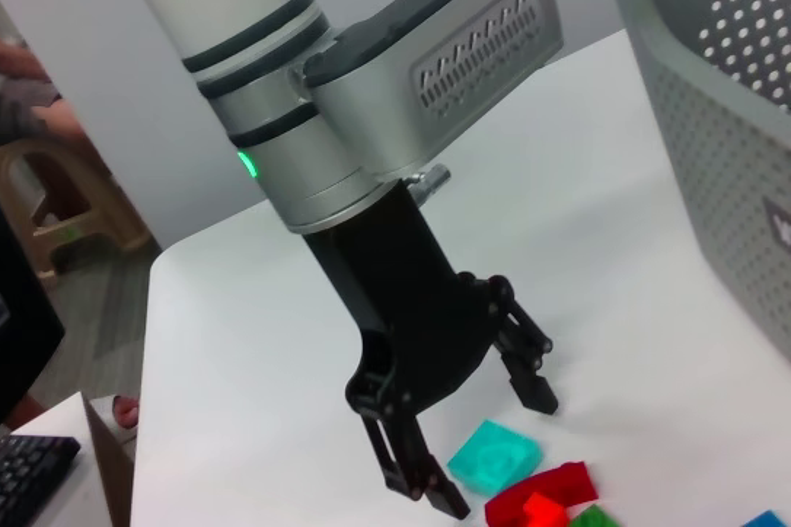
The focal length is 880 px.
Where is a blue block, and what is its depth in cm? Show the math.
Location: (497, 457)
Edges: (470, 490), (519, 434)
Size in the image = √((519 − 470)² + (490 − 434)²) = 74 px
True size ≈ 3.4 cm
Depth = focal length × true size ÷ size in the image = 880 × 3.4 ÷ 74 = 40.4 cm
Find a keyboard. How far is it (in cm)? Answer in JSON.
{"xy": [22, 472], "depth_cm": 88.1}
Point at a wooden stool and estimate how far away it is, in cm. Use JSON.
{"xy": [109, 214], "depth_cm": 256.8}
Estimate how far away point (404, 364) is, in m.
0.36
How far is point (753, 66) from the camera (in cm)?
45.8
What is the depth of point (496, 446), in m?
0.41
